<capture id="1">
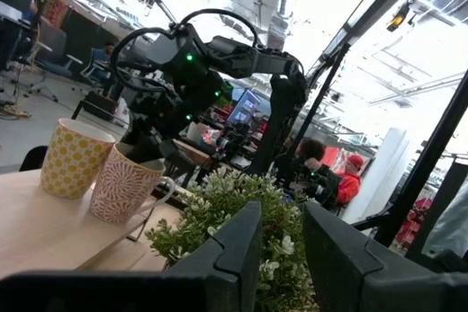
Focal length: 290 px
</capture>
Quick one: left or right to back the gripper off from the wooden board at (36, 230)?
right
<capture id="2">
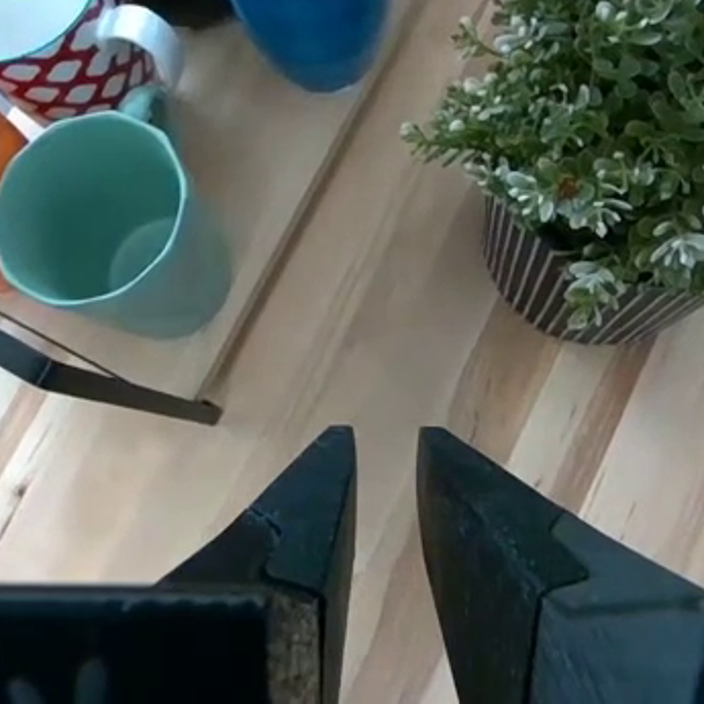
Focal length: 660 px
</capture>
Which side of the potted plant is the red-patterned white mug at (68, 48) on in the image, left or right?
left
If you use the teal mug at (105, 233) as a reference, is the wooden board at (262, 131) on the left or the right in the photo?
right
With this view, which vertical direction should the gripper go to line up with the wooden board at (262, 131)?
up
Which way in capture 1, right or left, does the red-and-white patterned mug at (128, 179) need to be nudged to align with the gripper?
right
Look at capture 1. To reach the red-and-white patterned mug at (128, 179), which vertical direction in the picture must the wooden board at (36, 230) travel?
up
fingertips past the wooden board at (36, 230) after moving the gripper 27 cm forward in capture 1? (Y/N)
Y
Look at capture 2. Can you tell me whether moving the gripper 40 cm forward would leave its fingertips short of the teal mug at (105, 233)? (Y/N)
N
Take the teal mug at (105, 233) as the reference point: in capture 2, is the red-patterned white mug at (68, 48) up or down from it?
up
